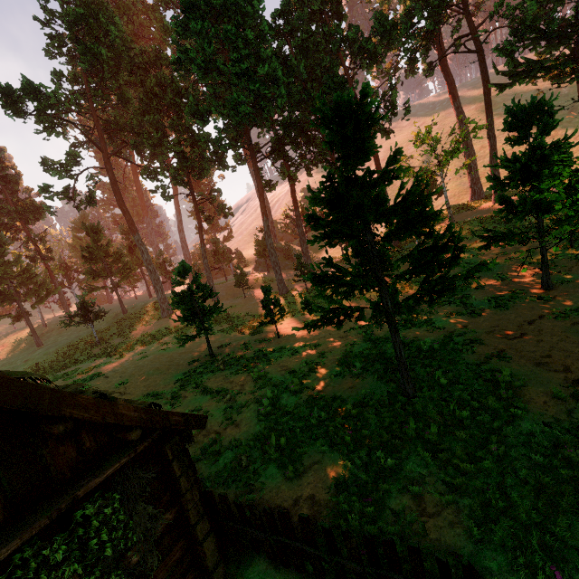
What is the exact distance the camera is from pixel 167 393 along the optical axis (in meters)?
14.7

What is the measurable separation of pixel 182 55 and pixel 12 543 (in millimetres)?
26899

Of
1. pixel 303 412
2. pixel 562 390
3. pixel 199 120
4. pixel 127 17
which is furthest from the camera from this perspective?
pixel 127 17

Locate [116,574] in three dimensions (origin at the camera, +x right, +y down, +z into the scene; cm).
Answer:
(-277, 456, 464)

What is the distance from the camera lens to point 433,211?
7867mm

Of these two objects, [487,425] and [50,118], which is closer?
[487,425]

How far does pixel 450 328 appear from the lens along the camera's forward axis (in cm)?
1273

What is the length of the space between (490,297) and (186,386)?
16.3 metres

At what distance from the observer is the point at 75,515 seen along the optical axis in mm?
4293

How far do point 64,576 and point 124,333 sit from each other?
29842mm

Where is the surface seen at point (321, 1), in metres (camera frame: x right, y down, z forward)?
(2.89, -25.92, 26.05)

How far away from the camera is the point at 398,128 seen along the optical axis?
7150cm

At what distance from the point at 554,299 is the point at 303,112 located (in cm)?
2562

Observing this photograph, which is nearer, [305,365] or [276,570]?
[276,570]

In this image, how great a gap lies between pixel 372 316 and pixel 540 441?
200 inches

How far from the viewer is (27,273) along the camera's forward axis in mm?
34438

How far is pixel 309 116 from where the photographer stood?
29297mm

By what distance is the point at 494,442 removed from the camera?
6.55m

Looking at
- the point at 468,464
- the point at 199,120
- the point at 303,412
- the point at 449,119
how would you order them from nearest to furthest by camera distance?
the point at 468,464 < the point at 303,412 < the point at 199,120 < the point at 449,119

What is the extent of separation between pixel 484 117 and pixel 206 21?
52.7 meters

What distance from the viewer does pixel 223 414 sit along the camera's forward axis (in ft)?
37.2

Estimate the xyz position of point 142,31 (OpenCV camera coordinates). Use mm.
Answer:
(-21788, -38280, 42906)

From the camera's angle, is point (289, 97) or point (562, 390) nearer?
point (562, 390)
